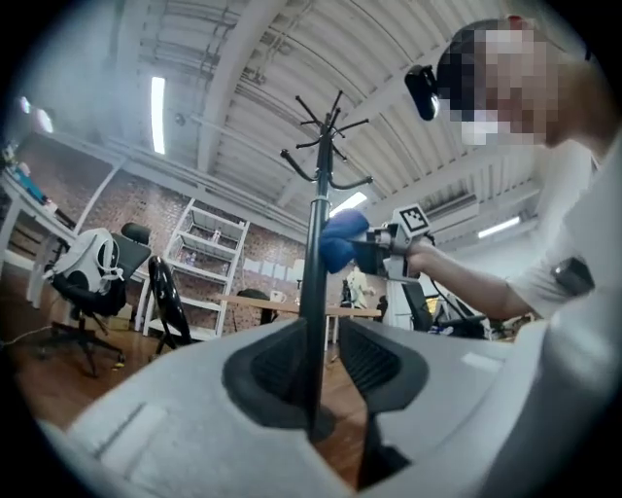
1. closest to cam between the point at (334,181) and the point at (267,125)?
The point at (267,125)
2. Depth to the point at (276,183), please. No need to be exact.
About 2.6 m
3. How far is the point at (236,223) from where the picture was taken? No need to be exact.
About 2.6 m
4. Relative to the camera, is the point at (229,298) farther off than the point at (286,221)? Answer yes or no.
No
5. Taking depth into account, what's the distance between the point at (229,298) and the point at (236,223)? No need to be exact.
About 2.5 m
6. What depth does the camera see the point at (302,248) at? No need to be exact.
About 3.5 m
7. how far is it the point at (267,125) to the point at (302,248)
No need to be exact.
About 2.5 m
